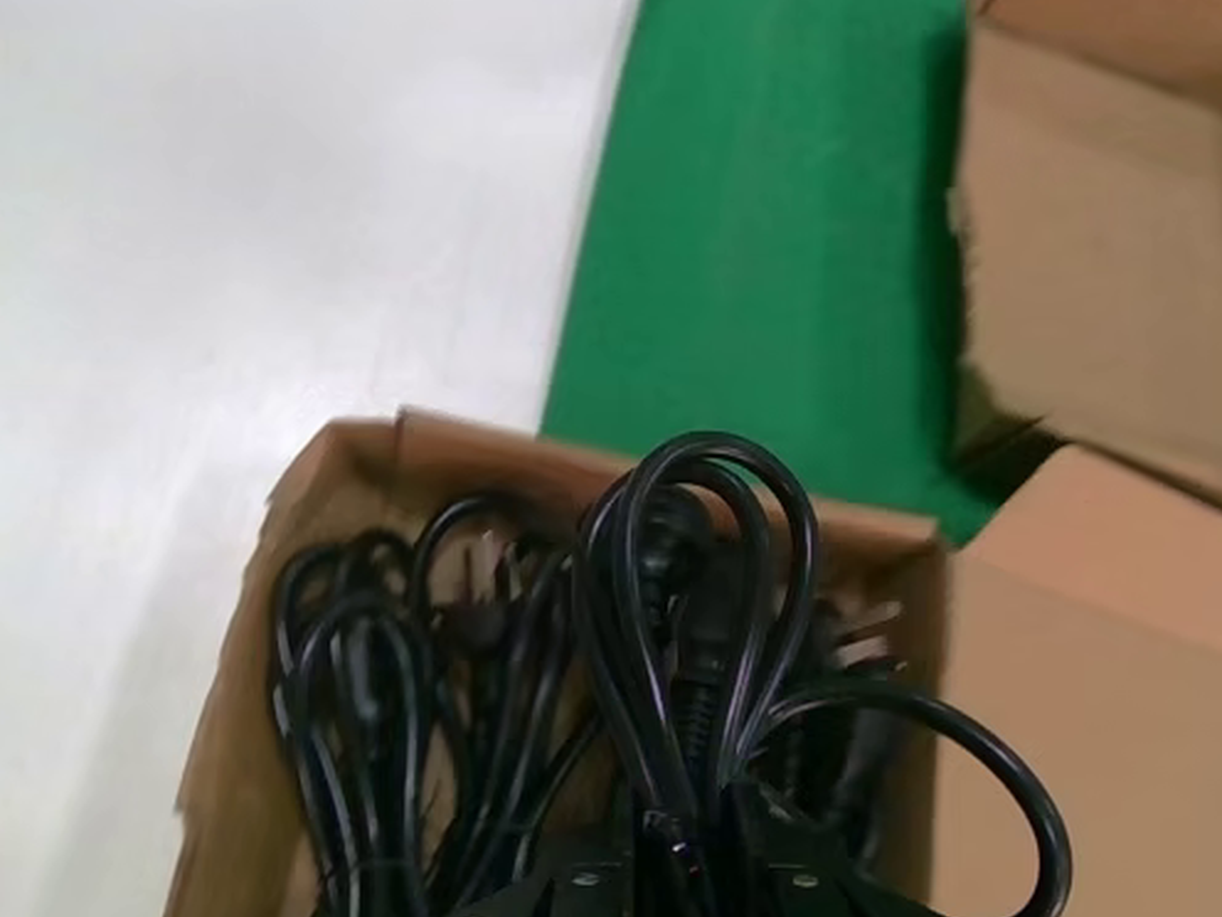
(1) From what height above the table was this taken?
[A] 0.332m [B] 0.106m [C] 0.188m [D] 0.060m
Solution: [A]
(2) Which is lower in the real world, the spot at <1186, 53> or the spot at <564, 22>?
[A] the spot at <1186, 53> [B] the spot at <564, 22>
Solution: [B]
